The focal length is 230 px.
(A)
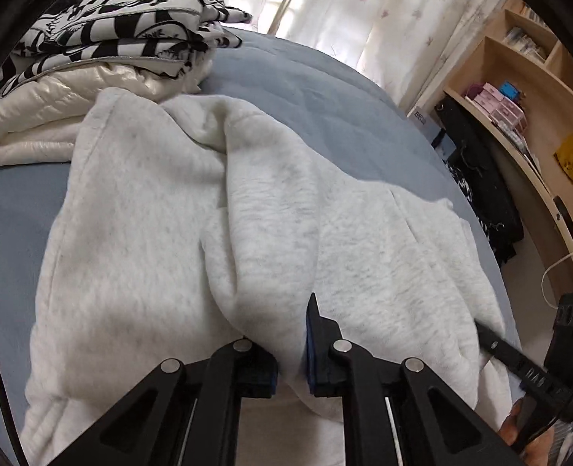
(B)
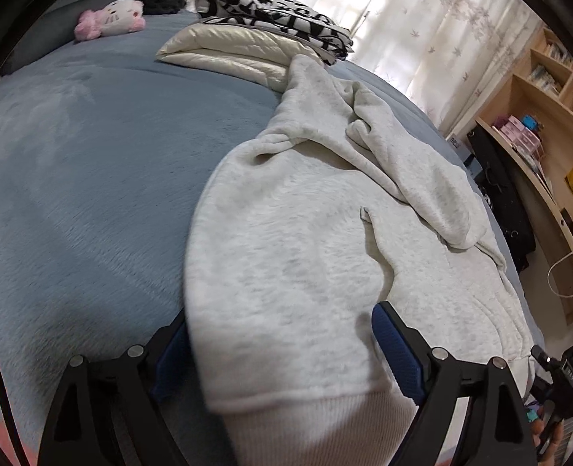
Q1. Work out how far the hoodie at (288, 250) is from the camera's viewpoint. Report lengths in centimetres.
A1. 11.9 centimeters

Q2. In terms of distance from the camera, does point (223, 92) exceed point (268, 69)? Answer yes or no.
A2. No

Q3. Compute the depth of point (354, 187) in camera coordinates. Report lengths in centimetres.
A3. 20.9 centimeters

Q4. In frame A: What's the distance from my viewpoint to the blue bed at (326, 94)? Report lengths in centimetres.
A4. 44.1 centimeters

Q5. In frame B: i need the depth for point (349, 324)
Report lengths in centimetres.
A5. 10.2 centimeters

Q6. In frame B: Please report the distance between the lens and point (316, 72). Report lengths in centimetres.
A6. 30.0 centimeters

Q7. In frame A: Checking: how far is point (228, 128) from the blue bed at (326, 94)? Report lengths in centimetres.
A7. 40.6 centimeters

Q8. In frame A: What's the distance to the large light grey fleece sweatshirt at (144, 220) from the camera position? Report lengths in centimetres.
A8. 10.6 centimeters

